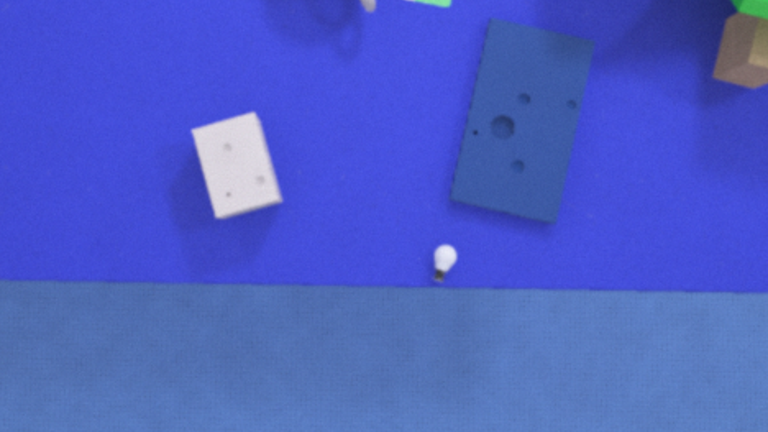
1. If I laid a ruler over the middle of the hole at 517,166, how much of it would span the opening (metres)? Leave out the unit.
0.013
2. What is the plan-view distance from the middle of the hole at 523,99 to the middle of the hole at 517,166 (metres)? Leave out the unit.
0.068
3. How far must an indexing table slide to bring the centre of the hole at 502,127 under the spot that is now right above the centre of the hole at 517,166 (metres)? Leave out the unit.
0.042
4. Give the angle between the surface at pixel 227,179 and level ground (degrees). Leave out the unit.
0
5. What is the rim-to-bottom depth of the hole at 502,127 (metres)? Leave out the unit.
0.008
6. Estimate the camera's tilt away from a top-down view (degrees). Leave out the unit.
3
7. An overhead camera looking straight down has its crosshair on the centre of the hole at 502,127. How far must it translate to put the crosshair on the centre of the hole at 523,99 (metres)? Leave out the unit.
0.036
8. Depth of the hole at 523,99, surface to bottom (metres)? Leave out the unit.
0.006
